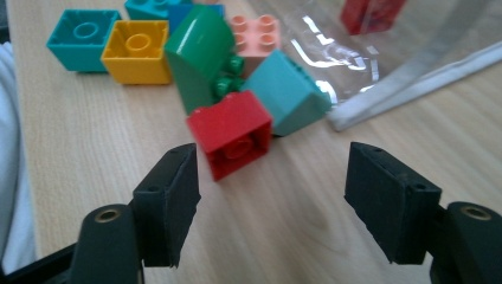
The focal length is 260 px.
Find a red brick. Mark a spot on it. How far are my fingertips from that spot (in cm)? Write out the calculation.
Where the fingertips would meet: at (271, 157), depth ≈ 11.2 cm
Red brick: at (232, 134), depth ≈ 10.3 cm
Forward = object depth − fingertip depth = 10.3 − 11.2 = -0.9 cm
Right of the fingertips ≈ -1.6 cm
Down from the fingertips ≈ -1.0 cm
Straight-line distance = √(forward² + right² + down²) = √((-0.9)² + (-1.6)² + (-1.0)²) = 2.1 cm
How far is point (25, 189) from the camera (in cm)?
17.3
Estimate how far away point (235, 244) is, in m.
0.113
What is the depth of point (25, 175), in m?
0.175
